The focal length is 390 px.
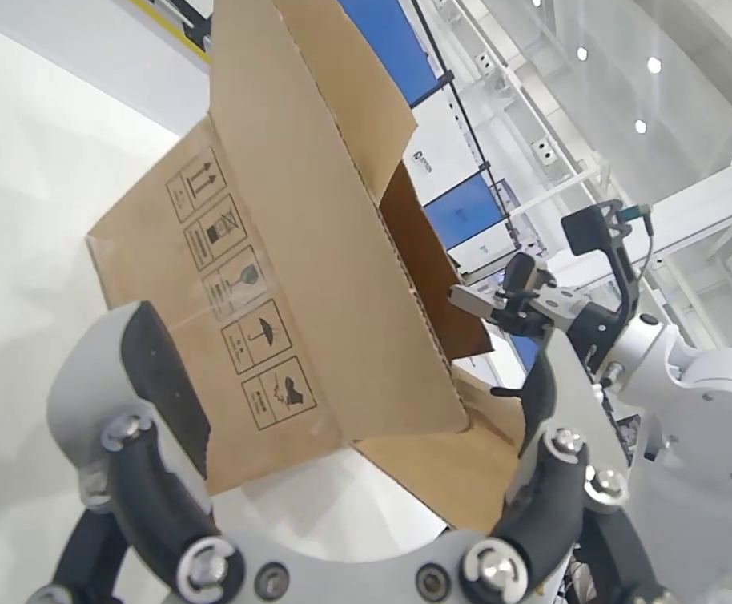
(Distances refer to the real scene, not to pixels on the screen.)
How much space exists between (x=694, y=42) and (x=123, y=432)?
637.6cm

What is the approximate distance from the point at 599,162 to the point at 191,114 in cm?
620.0

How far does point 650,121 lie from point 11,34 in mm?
6880

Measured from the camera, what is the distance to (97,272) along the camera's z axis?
309mm

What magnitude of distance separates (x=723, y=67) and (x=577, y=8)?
7.509 ft

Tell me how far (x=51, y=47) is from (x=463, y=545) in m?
1.813

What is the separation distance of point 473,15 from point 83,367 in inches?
303.69

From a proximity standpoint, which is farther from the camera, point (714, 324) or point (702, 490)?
point (714, 324)

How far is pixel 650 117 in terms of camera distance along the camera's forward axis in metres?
5.300

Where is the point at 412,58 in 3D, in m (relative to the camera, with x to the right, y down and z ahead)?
(0.329, -1.728, 2.719)

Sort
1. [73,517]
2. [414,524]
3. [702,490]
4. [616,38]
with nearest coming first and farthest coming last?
[73,517] → [702,490] → [414,524] → [616,38]

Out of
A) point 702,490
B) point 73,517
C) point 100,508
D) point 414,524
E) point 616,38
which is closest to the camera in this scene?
point 100,508

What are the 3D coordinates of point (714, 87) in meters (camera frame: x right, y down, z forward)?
(4.059, -2.503, 4.274)

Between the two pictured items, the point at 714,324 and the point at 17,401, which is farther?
the point at 714,324

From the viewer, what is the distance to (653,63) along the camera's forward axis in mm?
4814

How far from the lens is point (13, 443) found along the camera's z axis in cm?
21.0

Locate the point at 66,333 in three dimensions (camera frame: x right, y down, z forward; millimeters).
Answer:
(-220, 23, 266)

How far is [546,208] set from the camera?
6228mm

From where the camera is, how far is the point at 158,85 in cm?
165.6

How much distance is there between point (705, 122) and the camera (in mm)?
4584

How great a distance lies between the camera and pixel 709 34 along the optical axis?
397.8 centimetres

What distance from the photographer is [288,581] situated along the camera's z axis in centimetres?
5.6

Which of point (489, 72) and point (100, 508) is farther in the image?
point (489, 72)
